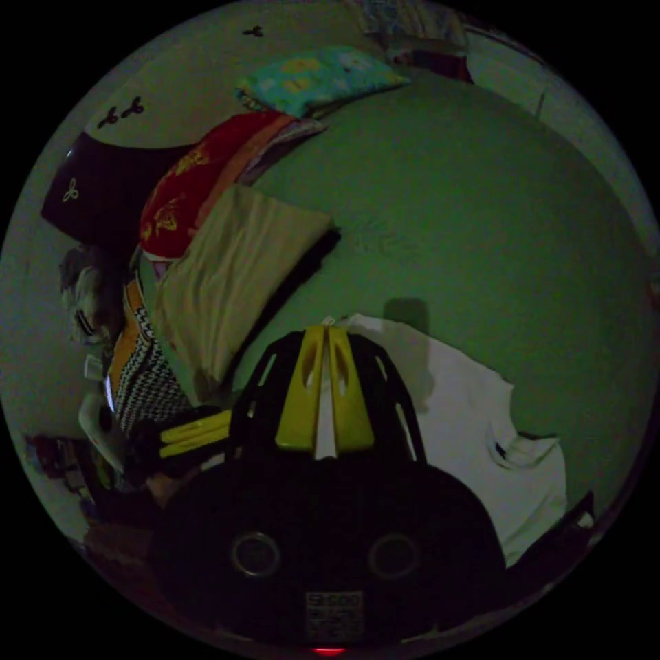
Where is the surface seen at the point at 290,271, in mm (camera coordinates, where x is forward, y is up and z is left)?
(241, 87, 57)

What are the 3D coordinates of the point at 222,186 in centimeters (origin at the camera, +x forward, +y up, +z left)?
(33.3, 36.2, 26.8)

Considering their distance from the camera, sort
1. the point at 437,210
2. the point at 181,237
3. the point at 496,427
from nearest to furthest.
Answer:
the point at 496,427
the point at 437,210
the point at 181,237

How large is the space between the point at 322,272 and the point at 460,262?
19.3 cm

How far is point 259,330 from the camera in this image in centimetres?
29.3

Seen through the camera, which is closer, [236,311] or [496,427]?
[496,427]

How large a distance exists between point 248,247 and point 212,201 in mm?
262

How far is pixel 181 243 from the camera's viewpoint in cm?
35.8

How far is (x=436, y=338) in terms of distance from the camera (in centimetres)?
21.4

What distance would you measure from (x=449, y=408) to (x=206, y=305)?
0.381 m

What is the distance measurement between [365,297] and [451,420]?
0.184 meters

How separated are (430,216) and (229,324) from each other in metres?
0.341

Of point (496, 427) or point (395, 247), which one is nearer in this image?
point (496, 427)

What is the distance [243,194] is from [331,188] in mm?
162

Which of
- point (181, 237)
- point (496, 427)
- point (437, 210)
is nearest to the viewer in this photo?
point (496, 427)

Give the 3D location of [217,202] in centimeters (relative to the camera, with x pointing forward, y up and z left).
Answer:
(29.1, 27.2, 23.5)

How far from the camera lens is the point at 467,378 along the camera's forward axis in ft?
0.603

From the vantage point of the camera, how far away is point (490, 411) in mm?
168

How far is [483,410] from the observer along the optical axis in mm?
172

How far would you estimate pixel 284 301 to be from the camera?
283 mm

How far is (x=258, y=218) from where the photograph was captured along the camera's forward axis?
265 mm

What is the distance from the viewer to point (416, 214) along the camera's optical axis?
0.779 feet

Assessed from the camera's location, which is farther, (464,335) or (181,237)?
(181,237)
